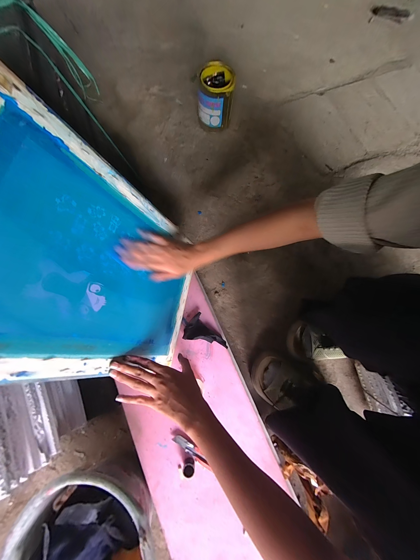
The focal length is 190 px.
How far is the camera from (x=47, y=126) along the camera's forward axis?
0.230 meters

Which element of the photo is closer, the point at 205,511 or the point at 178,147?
the point at 205,511

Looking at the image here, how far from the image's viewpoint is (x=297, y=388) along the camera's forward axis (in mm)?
436

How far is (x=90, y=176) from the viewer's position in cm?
27.4

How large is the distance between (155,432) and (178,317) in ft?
0.839

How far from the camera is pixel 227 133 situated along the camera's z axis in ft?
2.167

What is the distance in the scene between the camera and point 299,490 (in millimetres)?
457

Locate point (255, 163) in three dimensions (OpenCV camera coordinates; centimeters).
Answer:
(14.7, -38.1, 63.1)

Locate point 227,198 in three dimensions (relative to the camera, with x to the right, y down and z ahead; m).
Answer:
(0.054, -0.248, 0.586)

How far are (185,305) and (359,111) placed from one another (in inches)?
37.75

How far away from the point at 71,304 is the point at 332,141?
3.014ft

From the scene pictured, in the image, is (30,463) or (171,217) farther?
(171,217)

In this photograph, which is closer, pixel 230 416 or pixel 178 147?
pixel 230 416

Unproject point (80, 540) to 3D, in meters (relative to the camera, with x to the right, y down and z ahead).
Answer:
(-0.216, 0.436, 0.324)

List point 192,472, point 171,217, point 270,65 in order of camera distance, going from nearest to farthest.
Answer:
point 192,472
point 171,217
point 270,65

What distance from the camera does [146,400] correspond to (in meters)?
0.323

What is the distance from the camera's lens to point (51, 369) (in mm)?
240

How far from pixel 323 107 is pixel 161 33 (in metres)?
0.652

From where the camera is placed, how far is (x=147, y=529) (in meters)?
0.314

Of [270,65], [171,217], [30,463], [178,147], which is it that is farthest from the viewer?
[270,65]

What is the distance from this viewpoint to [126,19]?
75.3 centimetres

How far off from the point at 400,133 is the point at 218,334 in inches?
39.55

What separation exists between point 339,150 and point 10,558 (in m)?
1.243
